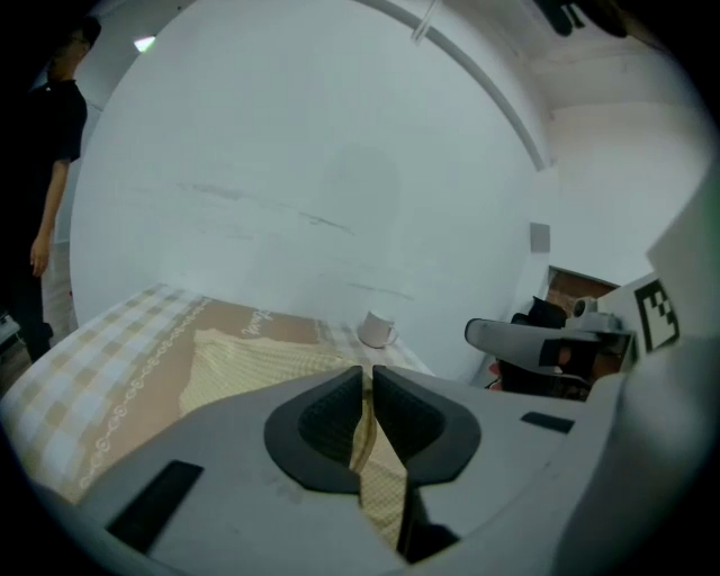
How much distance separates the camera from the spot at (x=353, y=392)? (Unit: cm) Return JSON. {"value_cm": 9.3}
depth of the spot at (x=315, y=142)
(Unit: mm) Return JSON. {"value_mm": 365}
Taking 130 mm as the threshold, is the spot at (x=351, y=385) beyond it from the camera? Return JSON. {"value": false}
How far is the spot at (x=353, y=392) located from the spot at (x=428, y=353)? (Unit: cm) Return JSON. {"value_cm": 79.2}
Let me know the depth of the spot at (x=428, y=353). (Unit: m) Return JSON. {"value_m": 0.766}
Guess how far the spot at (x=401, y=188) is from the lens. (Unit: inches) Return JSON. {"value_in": 19.1}
